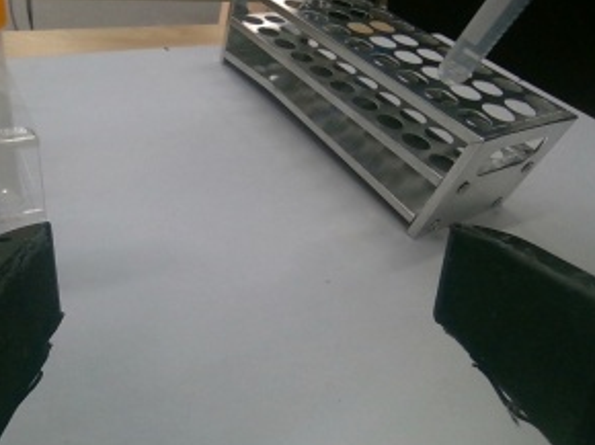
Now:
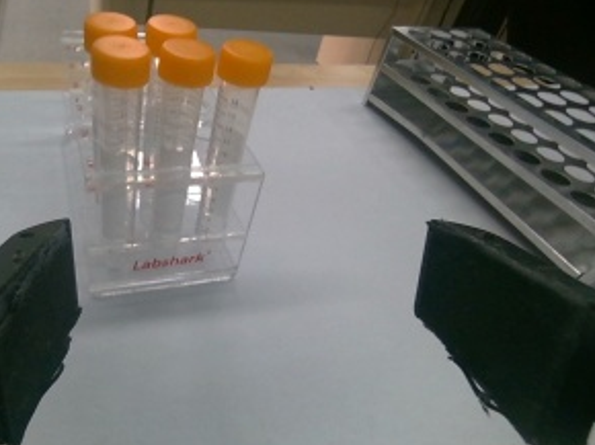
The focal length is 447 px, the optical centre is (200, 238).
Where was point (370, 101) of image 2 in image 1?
[226, 59]
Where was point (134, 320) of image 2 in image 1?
out of view
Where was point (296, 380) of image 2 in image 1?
[110, 366]
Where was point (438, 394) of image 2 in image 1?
[267, 358]
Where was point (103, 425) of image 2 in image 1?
out of view
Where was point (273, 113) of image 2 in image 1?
[121, 77]
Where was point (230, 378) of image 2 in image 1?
hidden
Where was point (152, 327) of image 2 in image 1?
out of view
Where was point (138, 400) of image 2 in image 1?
out of view
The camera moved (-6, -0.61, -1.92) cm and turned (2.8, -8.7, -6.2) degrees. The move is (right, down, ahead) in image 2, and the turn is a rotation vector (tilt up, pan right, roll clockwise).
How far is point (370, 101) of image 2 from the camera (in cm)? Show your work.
Match in image 1: (226, 59)
Lens distortion: small
Without the rotation = (226, 59) rotated by (-2.8, 8.7, 6.2) degrees = (312, 88)
Shift in x = 312 − 370 = -58 px
Pixels from centre = 312 − 200 = 112 px
Depth = (focal length × move right − pixels from centre × move ahead) / shift = (447 × (-6) − 112 × (-1.92)) / (-58) = (-2682 − (-215.04)) / (-58) = -2466.96 / (-58) = 42.5 cm
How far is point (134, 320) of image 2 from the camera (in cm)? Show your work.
Match in image 1: out of view, so can't triangulate
Estimated depth ≈ 21.8 cm
